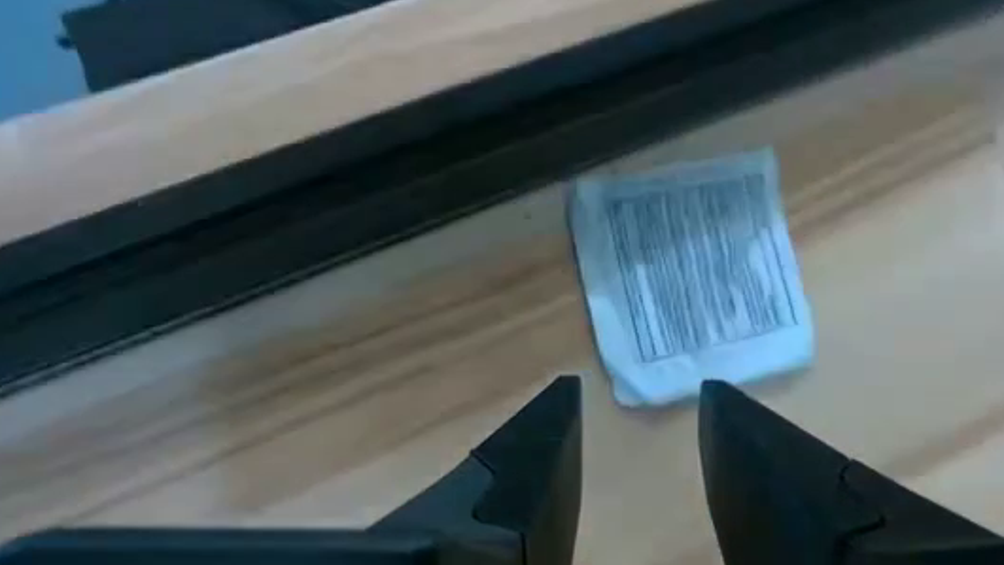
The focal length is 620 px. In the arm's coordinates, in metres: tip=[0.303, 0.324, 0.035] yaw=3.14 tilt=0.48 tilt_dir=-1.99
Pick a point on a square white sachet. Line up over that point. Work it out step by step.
Square white sachet: pixel (698, 310)
Where the gripper would land: (621, 407)
Error right in the picture ≈ 0.016 m
Error up in the picture ≈ 0.021 m
Picture right, in the arm's axes = (cos(yaw), sin(yaw)) = (cos(3.14), sin(3.14)) = (-1.000, 0.002)
Picture up, in the arm's axes = (-sin(yaw), cos(yaw)) = (-0.002, -1.000)
Move = error right * picture right + error up * picture up = 0.016 * (-1.000, 0.002) + 0.021 * (-0.002, -1.000) = (-0.016, -0.021) m
New position = tip + move = (0.303, 0.324) + (-0.016, -0.021) = (0.287, 0.303) m
Length of the move = sqrt((-0.016)^2 + (-0.021)^2) = 0.026 m
Lined up already (within 0.02 m)? 0.026 >= 0.02, so no
